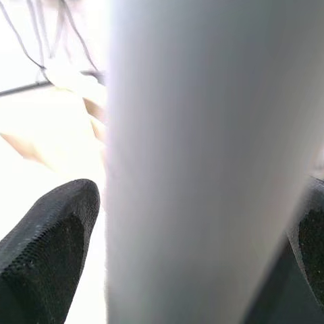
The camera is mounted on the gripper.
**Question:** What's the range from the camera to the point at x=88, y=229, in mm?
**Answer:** about 86 millimetres

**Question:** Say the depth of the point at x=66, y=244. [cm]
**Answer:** about 7.2 centimetres

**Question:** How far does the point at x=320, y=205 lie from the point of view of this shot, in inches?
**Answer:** about 3.0 inches

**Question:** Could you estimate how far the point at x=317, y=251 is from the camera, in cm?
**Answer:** about 7.6 centimetres

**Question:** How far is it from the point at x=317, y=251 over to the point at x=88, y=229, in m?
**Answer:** about 0.067 metres

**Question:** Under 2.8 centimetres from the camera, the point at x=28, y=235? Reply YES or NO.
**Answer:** NO

